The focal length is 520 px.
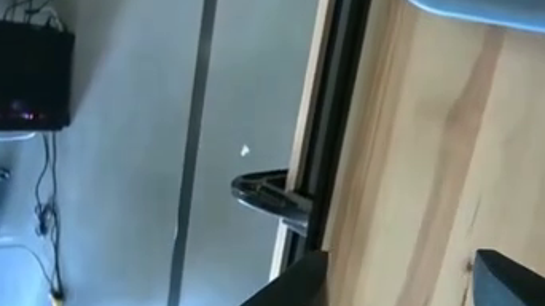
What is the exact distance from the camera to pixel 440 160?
301mm

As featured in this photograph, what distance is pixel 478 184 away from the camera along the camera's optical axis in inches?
11.18

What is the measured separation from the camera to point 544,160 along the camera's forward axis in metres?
0.255

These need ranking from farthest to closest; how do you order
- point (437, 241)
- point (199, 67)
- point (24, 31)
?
1. point (24, 31)
2. point (199, 67)
3. point (437, 241)

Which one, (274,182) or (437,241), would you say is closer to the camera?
(437,241)

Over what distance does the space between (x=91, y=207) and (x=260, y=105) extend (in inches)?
47.92

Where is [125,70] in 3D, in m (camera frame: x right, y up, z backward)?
(-0.576, 0.325, -2.222)

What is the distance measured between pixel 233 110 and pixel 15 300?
2251mm

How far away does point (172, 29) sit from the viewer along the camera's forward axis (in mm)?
1970

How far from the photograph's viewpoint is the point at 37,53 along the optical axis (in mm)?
2457

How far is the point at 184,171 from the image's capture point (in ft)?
6.479

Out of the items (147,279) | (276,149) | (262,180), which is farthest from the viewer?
(147,279)

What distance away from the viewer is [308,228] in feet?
1.153

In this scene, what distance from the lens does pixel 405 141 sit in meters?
0.318

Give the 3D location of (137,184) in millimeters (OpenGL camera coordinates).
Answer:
(-532, -130, -2208)

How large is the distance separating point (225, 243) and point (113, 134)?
0.801 metres

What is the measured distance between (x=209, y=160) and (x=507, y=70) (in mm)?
1628

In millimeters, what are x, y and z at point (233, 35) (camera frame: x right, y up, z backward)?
(-116, 374, -1728)

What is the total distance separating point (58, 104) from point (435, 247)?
2.505 m

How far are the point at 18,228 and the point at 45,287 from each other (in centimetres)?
41.6

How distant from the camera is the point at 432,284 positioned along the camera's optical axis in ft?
1.014

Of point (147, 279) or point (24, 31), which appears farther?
point (24, 31)

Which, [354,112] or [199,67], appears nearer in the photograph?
[354,112]
